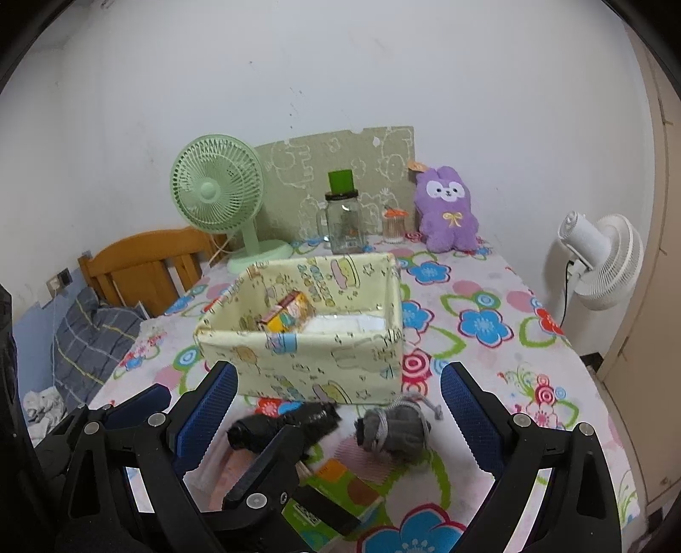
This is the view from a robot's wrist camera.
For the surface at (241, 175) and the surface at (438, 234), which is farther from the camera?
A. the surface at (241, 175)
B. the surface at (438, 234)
B
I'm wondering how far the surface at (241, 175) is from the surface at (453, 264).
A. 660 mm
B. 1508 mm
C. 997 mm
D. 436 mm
D
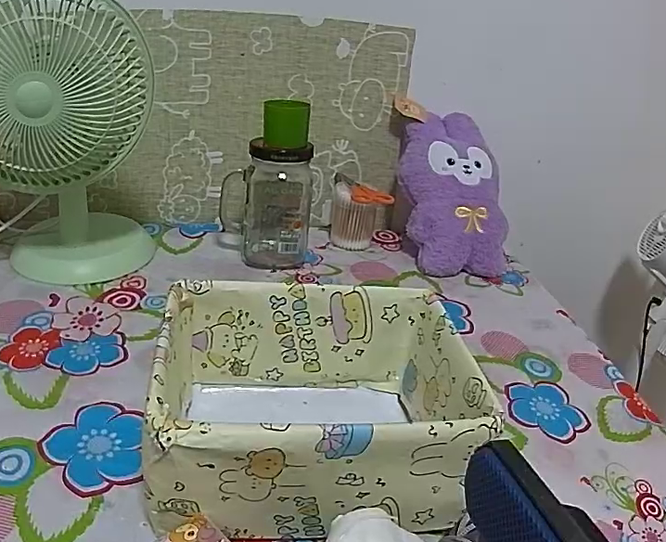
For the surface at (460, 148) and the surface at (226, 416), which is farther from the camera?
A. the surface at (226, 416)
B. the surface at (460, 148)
B
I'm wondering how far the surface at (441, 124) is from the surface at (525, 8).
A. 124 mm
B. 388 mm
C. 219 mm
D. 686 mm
C
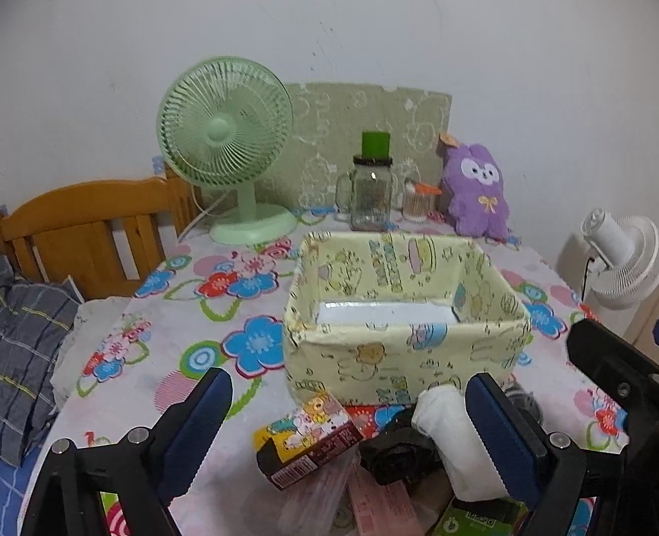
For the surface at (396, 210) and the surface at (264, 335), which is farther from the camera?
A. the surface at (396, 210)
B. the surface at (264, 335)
A
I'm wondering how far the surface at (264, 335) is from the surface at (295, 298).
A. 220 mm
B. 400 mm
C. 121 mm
C
